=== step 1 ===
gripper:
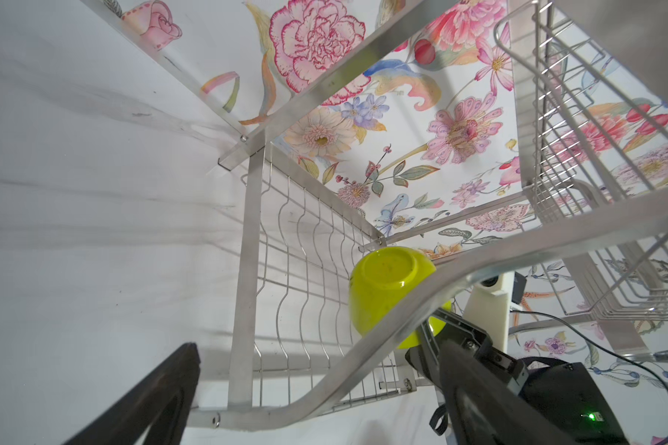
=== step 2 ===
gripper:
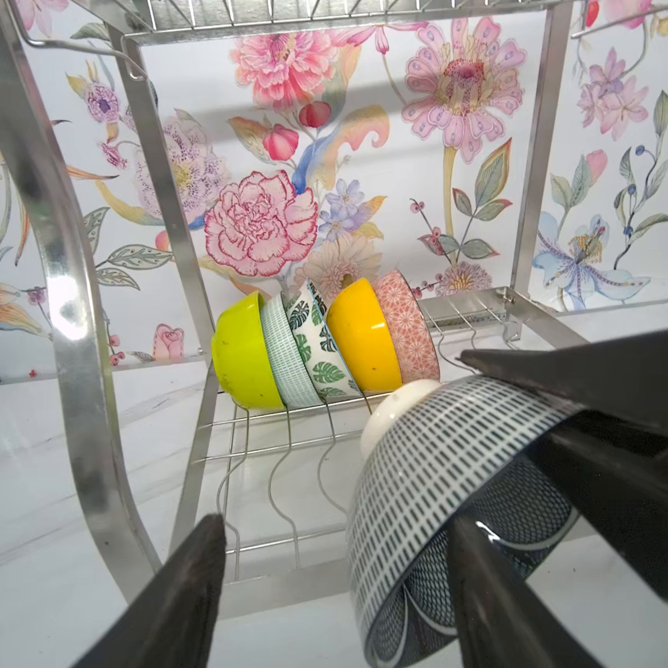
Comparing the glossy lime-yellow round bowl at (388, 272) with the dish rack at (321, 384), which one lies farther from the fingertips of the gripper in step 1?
the glossy lime-yellow round bowl
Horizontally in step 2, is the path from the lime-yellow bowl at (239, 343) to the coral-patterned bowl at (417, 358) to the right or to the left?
right
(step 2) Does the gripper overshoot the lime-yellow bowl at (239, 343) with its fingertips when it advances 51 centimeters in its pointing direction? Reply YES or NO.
YES
